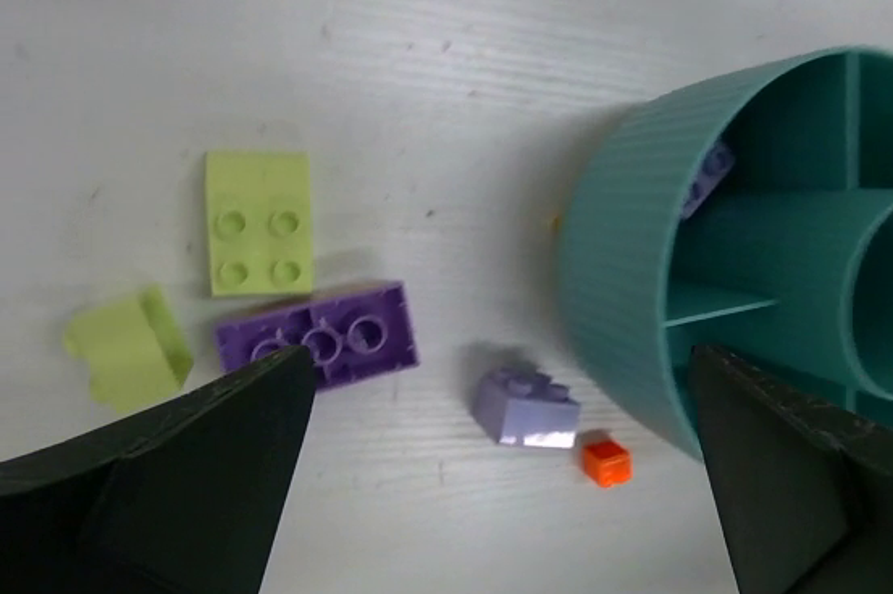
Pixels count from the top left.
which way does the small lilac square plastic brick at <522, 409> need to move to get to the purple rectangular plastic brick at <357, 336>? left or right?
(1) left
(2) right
1
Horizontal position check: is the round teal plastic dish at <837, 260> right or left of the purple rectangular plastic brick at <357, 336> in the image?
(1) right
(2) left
1
